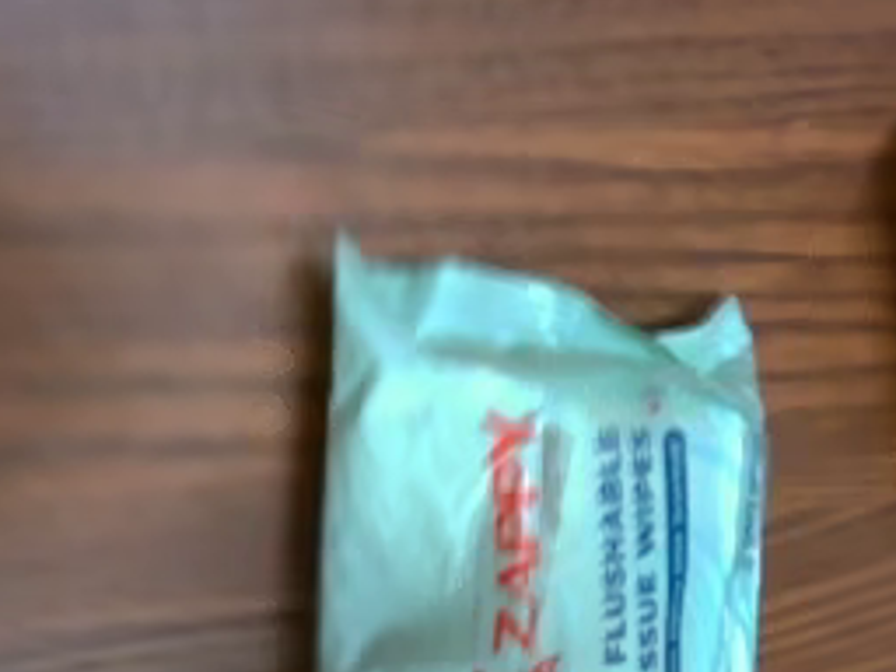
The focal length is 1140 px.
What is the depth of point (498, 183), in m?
0.184
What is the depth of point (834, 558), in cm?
23.9
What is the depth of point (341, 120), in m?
0.170
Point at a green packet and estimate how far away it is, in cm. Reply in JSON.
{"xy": [537, 614], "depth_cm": 16.0}
